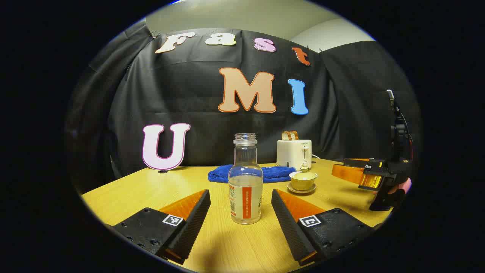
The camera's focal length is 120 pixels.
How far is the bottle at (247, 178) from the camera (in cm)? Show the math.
Physical size ≈ 5.4 cm
Edges: (228, 178), (262, 178)
Size in the image = 262 - 228 = 34 px
Depth = focal length · physical size / size in the image = 120 · 5.4 / 34 = 19.1 cm
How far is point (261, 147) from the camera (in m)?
0.709
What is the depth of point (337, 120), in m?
0.768
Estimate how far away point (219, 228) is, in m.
0.167
